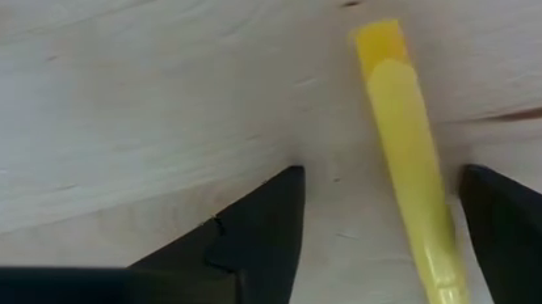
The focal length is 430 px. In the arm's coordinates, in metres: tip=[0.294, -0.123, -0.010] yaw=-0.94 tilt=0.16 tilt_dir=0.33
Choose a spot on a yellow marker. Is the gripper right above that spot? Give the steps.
Yellow marker: at (395, 93)
Spot straight below the gripper: (372, 183)
Gap right in the picture ≈ 0.004 m
Gap up in the picture ≈ 0.024 m
Picture right, in the arm's axes = (cos(yaw), sin(yaw)) = (cos(-0.94), sin(-0.94)) = (0.590, -0.808)
Picture up, in the arm's axes = (-sin(yaw), cos(yaw)) = (0.808, 0.590)
Move = gap right · picture right + gap up · picture up = 0.004 · (0.590, -0.808) + 0.024 · (0.808, 0.590) = (0.022, 0.011) m
New position = tip + move = (0.294, -0.123) + (0.022, 0.011) = (0.316, -0.112) m
Distance to move = √(0.022² + 0.011²) = 0.025 m
Lined up (within 0.02 m)? 0.025 ≥ 0.02, so no
